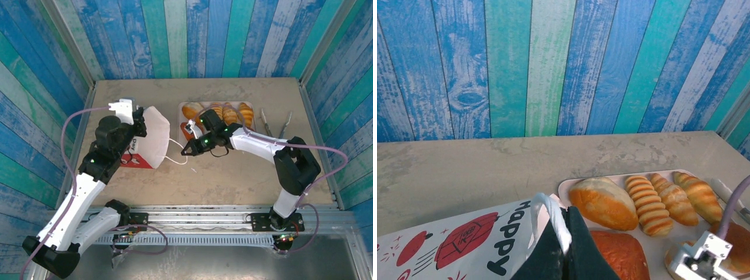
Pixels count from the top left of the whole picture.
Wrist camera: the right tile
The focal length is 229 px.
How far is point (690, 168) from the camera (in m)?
0.65
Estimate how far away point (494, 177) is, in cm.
51.9
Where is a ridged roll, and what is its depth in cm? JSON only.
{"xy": [648, 199], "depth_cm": 48.3}
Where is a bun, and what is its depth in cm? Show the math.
Location: (604, 201)
Endpoints: (577, 182), (635, 227)
Apparent span = sqrt((635 - 577)^2 + (227 - 182)^2) = 73 px
Physical span ≈ 14.6 cm
Depth = focal length * physical span / apparent span = 229 * 14.6 / 73 = 45.8 cm
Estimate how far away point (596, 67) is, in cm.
59.4
